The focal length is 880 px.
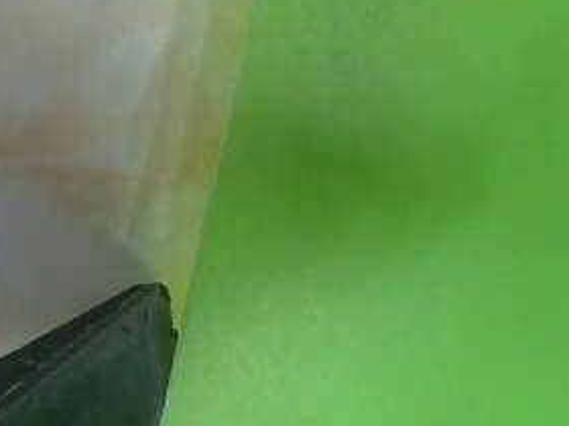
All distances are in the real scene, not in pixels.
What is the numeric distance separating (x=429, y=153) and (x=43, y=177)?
73 millimetres

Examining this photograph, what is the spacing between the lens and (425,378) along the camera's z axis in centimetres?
19.0

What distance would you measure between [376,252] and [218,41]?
54mm

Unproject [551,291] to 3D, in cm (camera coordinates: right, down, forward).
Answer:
(6.3, 1.8, 20.0)

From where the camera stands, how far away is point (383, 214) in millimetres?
171

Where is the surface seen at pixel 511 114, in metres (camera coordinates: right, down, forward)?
(0.047, -0.021, 0.178)

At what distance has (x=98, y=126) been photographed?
0.460ft

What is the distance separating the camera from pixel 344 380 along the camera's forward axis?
179 millimetres

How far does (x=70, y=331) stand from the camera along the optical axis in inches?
4.97

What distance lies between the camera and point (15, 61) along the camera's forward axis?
0.132m

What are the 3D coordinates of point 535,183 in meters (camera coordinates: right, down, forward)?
(0.055, -0.006, 0.187)

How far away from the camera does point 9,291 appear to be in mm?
142

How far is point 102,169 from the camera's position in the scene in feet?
0.468

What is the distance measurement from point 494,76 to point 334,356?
0.065 m

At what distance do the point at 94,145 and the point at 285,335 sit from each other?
0.053 meters

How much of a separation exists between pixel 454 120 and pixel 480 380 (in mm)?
64

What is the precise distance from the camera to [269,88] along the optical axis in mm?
151
